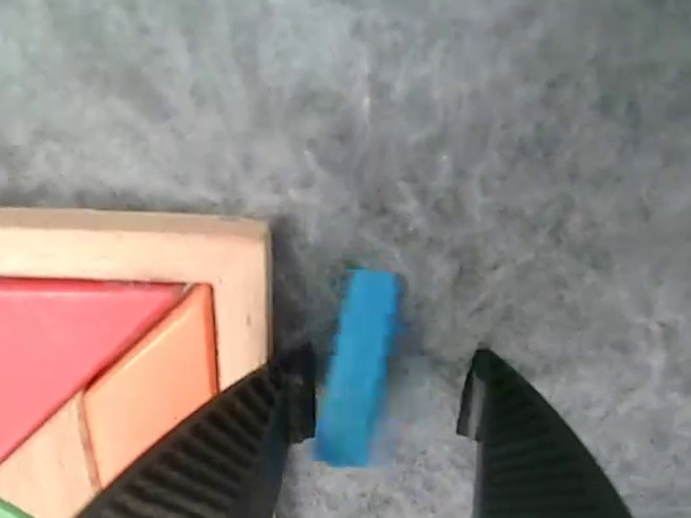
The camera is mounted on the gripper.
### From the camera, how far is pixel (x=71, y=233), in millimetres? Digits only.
101

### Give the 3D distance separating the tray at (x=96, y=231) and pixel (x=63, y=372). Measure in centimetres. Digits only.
2.9

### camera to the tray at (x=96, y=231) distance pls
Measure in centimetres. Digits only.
10.1

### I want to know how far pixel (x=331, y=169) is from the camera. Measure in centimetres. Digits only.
10.3

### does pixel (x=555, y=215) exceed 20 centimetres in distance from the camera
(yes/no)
no

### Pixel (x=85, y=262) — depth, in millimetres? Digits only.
103

